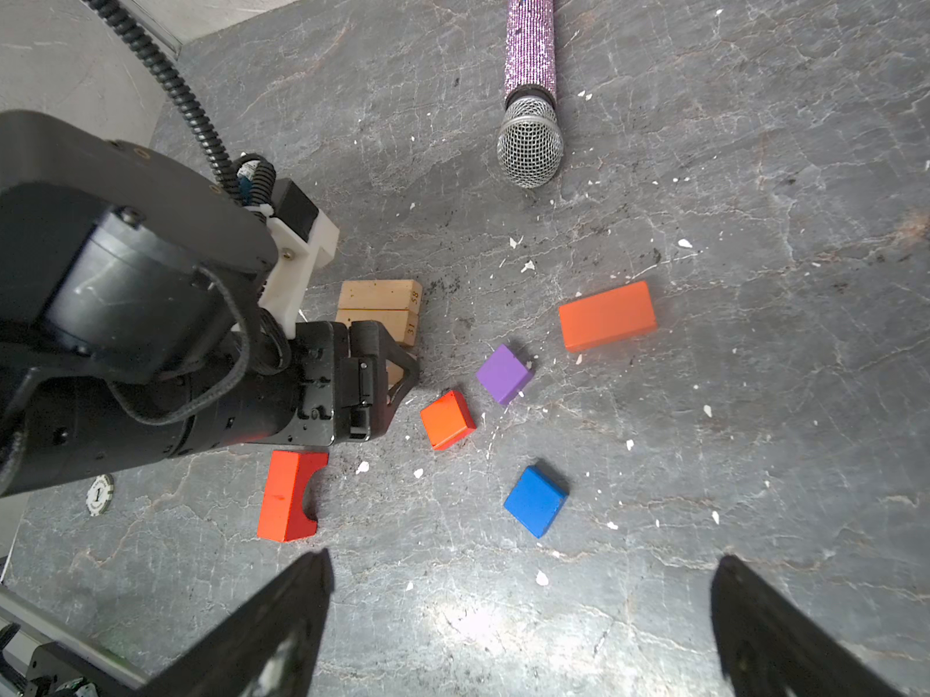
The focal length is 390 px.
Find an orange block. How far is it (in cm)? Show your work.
Pixel: (615, 315)
Opposite edges: (562, 329), (651, 305)
Span in pixels = √((651 − 562)² + (329 − 305)²) = 92 px
True span ≈ 5.9 cm
Distance from the camera = focal length × true span ÷ span in pixels = 390 × 5.9 ÷ 92 = 25.0 cm
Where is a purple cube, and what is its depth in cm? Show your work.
Pixel: (503, 376)
Opposite edges: (487, 359), (518, 390)
Span in pixels = √((518 − 487)² + (390 − 359)²) = 44 px
True span ≈ 3.1 cm
Distance from the camera = focal length × true span ÷ span in pixels = 390 × 3.1 ÷ 44 = 27.5 cm
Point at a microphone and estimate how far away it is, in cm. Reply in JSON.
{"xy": [530, 139], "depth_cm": 27.4}
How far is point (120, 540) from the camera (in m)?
0.391
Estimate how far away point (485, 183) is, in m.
0.332
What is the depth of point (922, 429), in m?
0.201
